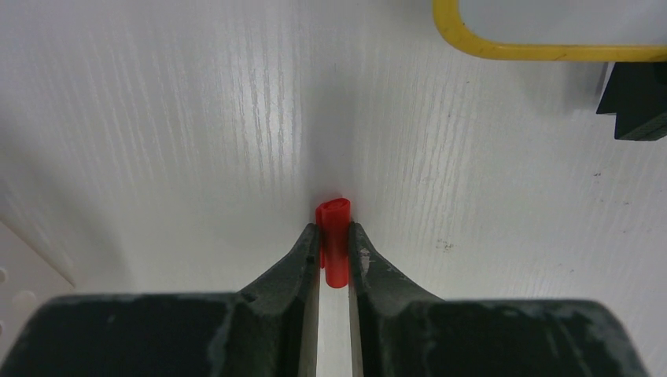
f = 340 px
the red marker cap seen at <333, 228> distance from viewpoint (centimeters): 14.2
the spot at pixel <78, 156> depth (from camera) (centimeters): 13.8
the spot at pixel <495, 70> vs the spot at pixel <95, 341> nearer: spot at pixel <95, 341>
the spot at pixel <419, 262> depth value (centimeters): 15.7
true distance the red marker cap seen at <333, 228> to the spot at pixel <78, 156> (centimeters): 10.9
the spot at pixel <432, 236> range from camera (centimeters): 15.1
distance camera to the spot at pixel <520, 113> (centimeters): 12.8
